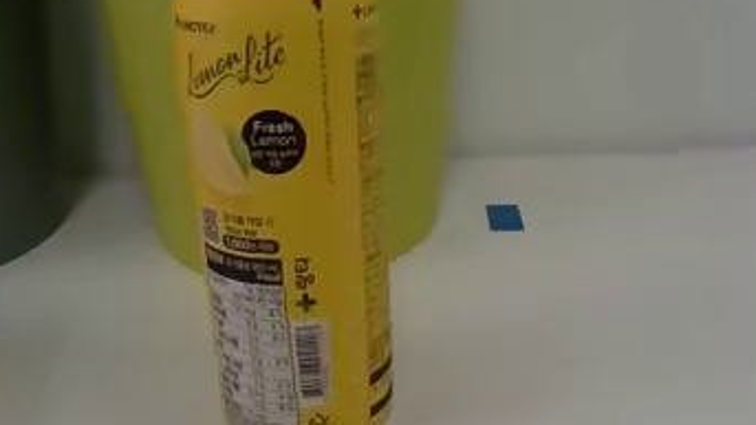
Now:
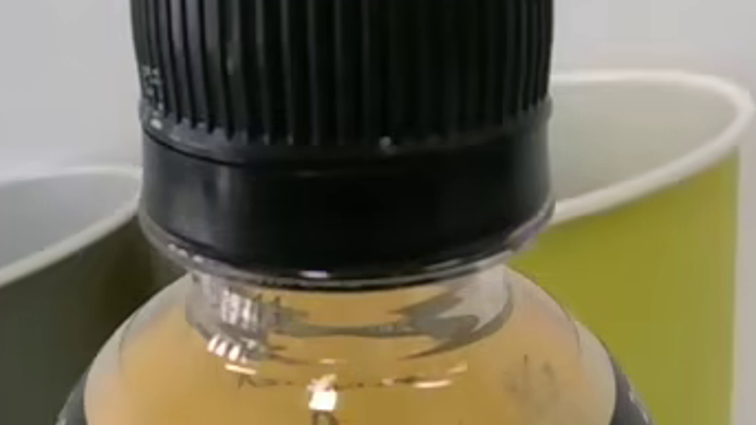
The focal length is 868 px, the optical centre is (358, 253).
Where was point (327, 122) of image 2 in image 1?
moved
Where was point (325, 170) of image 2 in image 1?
moved
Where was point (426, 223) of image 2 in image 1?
moved
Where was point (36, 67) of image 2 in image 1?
out of view
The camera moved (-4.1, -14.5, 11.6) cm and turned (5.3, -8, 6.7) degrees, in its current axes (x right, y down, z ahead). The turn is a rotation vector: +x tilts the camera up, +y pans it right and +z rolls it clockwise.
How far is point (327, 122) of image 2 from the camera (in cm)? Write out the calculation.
Match in image 1: it moved, so can't triangulate
Depth ≈ 6.9 cm
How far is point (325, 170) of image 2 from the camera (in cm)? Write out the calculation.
Match in image 1: it moved, so can't triangulate
Depth ≈ 7.1 cm
